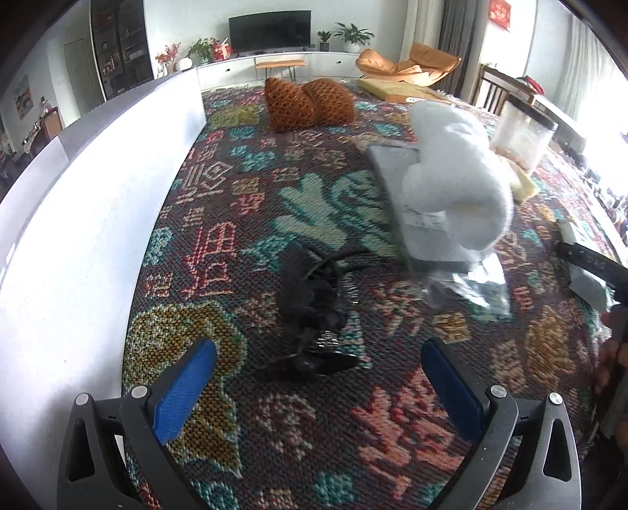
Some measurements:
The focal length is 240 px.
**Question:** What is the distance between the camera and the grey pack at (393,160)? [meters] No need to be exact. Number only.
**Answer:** 0.22

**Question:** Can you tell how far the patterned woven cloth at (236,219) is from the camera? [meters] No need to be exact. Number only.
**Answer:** 0.18

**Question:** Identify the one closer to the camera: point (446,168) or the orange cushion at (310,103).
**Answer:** point (446,168)

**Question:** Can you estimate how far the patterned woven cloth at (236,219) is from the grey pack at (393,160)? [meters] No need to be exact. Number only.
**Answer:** 0.16

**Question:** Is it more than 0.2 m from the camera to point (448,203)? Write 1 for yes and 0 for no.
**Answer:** 0

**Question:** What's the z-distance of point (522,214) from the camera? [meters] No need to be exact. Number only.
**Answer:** 0.21

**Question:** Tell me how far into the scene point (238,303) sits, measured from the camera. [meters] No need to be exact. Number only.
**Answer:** 0.14

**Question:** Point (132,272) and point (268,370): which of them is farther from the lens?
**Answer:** point (132,272)

